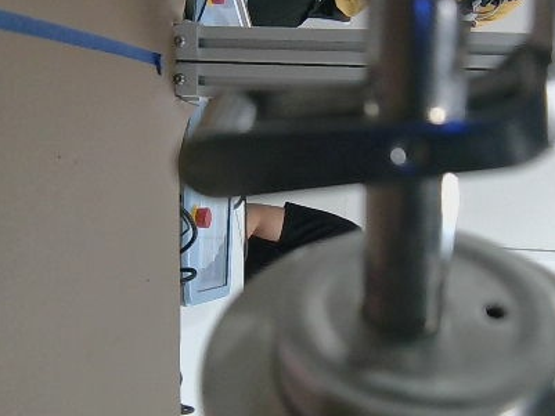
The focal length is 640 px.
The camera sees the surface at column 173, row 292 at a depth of 0.618 m.
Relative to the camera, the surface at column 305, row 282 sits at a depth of 0.146 m.
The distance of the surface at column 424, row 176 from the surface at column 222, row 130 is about 0.041 m.
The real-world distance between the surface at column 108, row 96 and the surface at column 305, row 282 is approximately 0.356 m.
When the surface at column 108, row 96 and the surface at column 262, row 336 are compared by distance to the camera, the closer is the surface at column 262, row 336.
